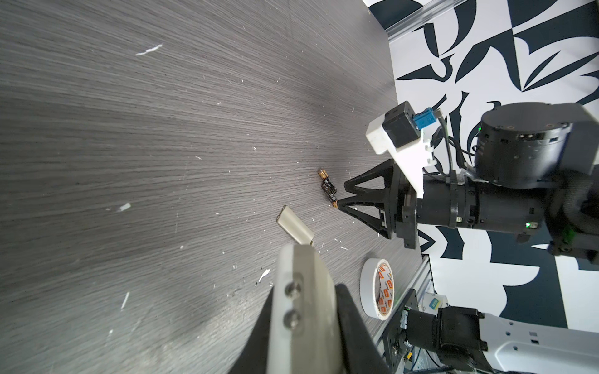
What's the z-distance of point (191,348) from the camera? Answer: 0.162 m
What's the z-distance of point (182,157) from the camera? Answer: 0.175 m
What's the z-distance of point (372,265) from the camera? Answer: 0.369 m
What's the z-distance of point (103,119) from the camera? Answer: 0.140 m
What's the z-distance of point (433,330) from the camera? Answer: 0.408 m
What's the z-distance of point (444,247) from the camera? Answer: 0.672 m
